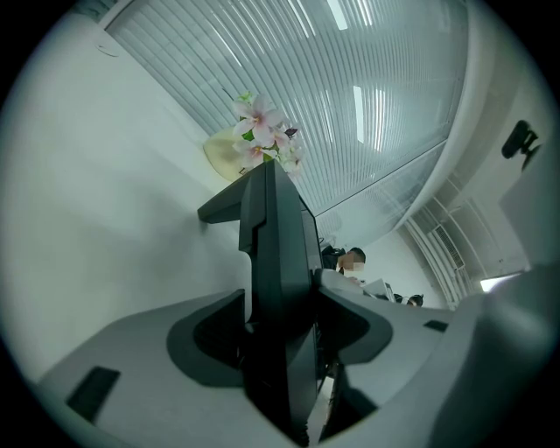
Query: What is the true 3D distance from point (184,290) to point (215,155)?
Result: 226 millimetres.
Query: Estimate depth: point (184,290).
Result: 81 millimetres.
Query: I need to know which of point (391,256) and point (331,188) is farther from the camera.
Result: Point (391,256).
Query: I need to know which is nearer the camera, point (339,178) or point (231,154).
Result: Point (231,154).
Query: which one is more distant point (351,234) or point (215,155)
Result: Point (351,234).
